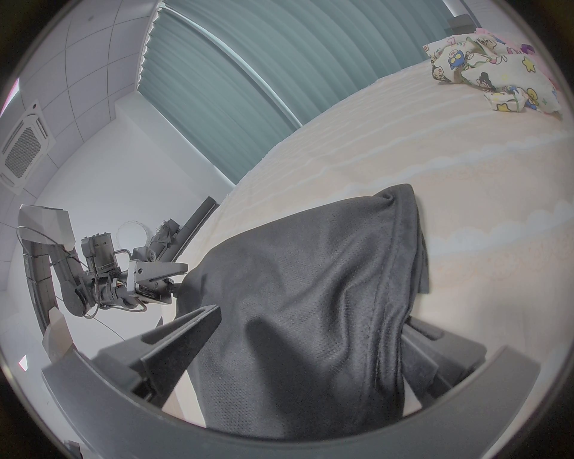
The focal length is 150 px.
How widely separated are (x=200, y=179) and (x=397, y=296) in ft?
8.775

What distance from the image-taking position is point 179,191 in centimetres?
200.6

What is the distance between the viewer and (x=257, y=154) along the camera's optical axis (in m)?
1.884

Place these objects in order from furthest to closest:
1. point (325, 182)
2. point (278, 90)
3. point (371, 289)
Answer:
1. point (278, 90)
2. point (325, 182)
3. point (371, 289)

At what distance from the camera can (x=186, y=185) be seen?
6.772ft

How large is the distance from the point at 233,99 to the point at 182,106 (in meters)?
0.920

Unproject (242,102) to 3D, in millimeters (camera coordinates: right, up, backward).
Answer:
(-470, 1377, -1344)

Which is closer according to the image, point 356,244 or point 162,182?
point 356,244

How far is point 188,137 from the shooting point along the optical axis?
1.957 meters

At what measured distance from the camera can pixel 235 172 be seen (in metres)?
2.290

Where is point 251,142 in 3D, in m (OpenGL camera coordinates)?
(-0.436, 1.089, -1.752)

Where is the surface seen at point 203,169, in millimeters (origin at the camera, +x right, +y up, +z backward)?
(-1326, 961, -2200)

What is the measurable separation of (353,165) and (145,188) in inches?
105.35

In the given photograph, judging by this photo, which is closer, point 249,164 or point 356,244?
point 356,244

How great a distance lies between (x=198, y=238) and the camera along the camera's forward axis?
2.210ft

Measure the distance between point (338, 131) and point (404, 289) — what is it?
1.322ft

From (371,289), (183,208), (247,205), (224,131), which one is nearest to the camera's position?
(371,289)

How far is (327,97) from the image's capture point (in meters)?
1.082

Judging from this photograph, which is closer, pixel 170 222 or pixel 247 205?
pixel 247 205

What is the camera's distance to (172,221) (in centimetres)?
183.2

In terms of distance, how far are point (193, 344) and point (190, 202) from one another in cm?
252.9

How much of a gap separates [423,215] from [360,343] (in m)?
0.090

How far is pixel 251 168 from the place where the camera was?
2.103 metres
